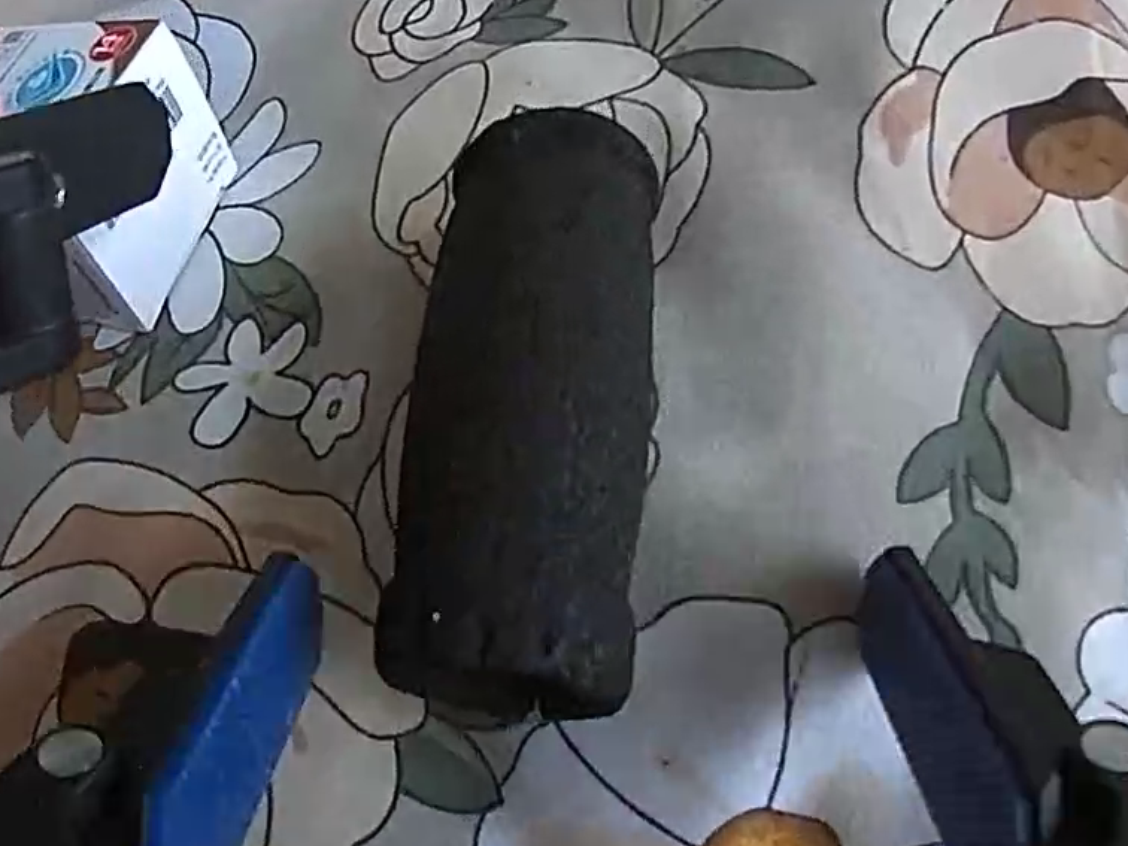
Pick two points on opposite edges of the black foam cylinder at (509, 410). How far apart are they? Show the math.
Real size ≈ 3.1 cm
Opposite edges: (410, 401), (652, 425)
Size in pixels = √((652 - 410)² + (425 - 401)²) = 243 px
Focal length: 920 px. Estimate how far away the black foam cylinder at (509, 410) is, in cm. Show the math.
Depth = focal length · real size / size in pixels = 920 · 3.1 / 243 = 11.7 cm
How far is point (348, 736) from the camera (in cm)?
11.9
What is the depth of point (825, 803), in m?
0.107
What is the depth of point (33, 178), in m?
0.068
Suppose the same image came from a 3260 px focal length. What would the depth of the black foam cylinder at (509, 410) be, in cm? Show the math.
Depth = focal length · real size / size in pixels = 3260 · 3.1 / 243 = 41.6 cm
